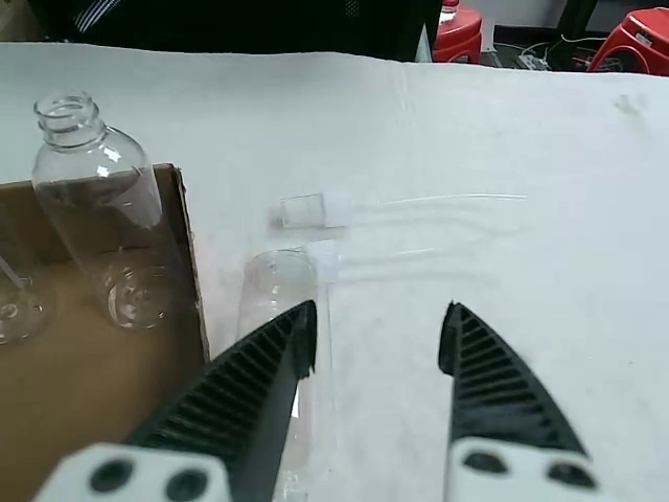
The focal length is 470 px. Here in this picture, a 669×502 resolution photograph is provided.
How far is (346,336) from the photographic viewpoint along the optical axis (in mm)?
238

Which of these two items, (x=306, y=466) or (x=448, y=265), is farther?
(x=448, y=265)

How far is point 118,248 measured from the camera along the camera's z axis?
0.185 m

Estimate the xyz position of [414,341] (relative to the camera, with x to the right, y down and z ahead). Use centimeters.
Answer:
(3.7, 4.6, 23.9)

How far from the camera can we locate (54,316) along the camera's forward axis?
23.0 cm

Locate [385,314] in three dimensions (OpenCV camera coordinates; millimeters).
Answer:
(23, 33, 249)

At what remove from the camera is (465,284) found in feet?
0.877

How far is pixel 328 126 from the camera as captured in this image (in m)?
0.363

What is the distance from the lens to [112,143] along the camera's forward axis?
16.3 centimetres

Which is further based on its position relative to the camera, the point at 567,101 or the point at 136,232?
the point at 567,101

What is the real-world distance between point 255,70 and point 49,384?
0.300 m

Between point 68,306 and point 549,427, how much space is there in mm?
228

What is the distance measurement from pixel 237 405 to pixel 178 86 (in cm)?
35.1

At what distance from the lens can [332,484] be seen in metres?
0.191

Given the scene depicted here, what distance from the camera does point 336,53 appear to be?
44.0 cm

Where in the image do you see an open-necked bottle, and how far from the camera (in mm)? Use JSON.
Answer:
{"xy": [99, 198], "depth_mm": 163}

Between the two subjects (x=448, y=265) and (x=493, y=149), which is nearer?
(x=448, y=265)

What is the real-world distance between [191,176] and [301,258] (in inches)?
4.04
